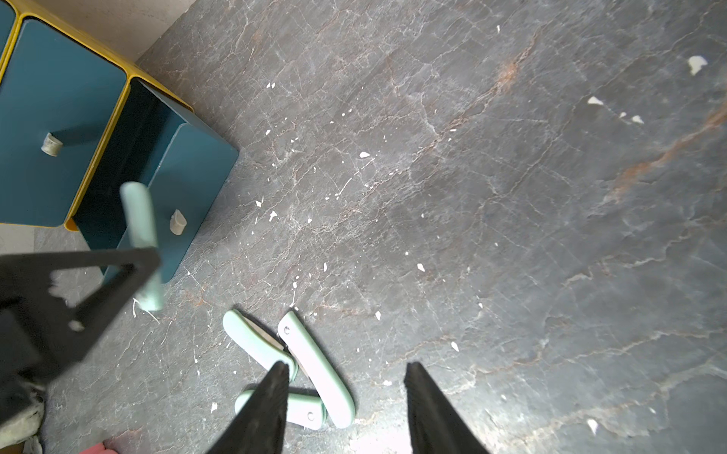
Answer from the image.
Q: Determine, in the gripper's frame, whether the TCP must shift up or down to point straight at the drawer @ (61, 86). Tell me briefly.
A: The gripper should go up.
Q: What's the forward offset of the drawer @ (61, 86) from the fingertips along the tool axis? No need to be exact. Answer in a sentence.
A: The remaining forward travel before the fingers are even with the drawer @ (61, 86) is 20 centimeters.
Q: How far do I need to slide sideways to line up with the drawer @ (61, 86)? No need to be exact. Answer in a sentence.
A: Measured sideways from the fingers, the position of the drawer @ (61, 86) is 27 centimeters to the left.
